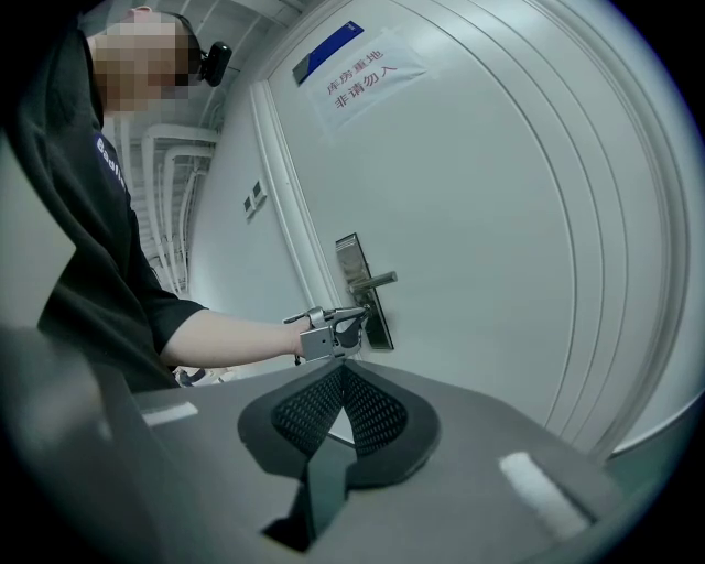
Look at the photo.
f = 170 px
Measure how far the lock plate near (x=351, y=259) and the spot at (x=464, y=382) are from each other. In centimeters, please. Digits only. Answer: 45
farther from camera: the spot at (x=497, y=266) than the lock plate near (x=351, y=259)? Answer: no
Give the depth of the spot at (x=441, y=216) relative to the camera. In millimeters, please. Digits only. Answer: 301
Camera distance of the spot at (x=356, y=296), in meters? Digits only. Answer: 0.46
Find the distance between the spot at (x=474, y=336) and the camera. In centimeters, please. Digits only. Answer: 32
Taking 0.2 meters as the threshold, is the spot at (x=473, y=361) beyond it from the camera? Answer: yes
